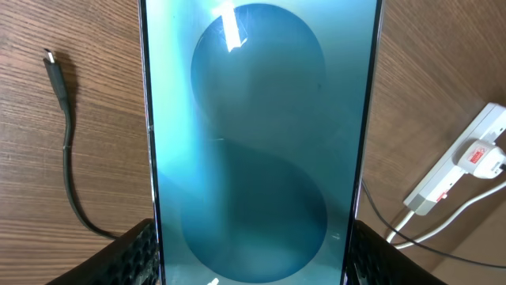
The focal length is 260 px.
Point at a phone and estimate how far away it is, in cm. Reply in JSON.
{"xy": [258, 67], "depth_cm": 7.4}
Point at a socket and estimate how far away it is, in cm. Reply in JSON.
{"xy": [487, 126], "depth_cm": 37.3}
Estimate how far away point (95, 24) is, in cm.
16.2
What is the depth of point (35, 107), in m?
0.17
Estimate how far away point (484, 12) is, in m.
0.28
